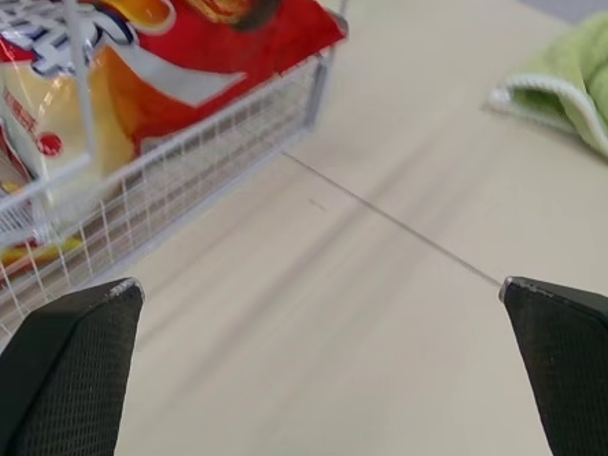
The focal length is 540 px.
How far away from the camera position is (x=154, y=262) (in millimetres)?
286

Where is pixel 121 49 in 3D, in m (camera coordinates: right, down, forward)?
(-0.079, -0.077, 0.230)

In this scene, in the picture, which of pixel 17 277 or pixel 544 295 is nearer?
pixel 544 295

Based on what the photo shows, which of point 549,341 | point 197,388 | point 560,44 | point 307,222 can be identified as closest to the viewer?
point 549,341

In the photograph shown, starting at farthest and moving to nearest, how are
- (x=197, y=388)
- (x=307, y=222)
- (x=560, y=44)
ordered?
(x=560, y=44), (x=307, y=222), (x=197, y=388)

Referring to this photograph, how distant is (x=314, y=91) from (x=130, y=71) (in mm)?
157

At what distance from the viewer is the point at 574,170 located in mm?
389

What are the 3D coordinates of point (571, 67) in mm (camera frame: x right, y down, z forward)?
(201, -120, 409)

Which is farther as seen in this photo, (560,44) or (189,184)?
(560,44)

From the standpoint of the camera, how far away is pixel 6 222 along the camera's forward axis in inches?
8.77

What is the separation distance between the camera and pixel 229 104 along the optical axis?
28.9 centimetres

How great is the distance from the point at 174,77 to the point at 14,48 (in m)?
0.069

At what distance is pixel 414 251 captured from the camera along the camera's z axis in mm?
320

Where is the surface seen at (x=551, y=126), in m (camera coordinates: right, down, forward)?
(0.191, -0.078, 0.421)

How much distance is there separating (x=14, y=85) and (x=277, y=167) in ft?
0.539

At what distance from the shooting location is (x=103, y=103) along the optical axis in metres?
0.229

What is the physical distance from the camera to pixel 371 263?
30.9 cm

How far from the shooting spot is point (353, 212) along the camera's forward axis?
333 millimetres

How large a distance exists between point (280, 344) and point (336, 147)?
15.3 cm

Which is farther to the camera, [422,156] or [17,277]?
[422,156]

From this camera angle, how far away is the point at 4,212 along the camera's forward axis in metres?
0.224

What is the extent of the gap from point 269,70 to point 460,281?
161 millimetres

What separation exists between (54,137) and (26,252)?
2.13 inches
